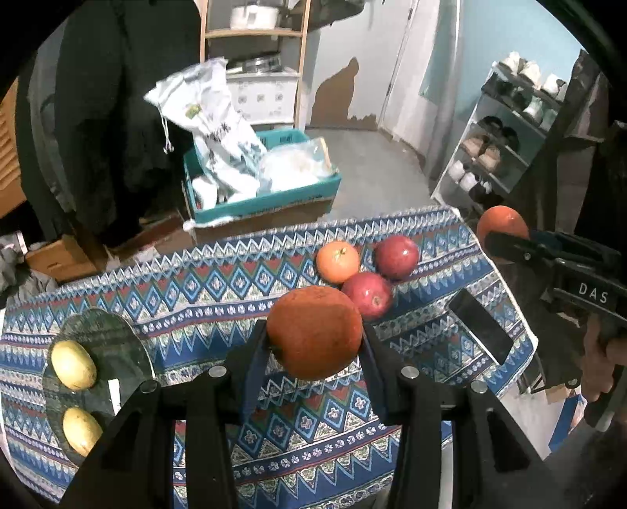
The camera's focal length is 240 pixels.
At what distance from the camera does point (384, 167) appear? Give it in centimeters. The camera is 132.8 cm from point (384, 167).
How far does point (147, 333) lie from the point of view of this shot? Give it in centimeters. Estimated at 27.1 cm.
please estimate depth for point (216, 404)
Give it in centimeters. It's roughly 6.1 cm from the lens.
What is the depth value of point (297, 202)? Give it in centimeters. 53.4 cm from the camera.
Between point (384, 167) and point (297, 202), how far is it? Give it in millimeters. About 1024 mm.
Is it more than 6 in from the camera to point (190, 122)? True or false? true
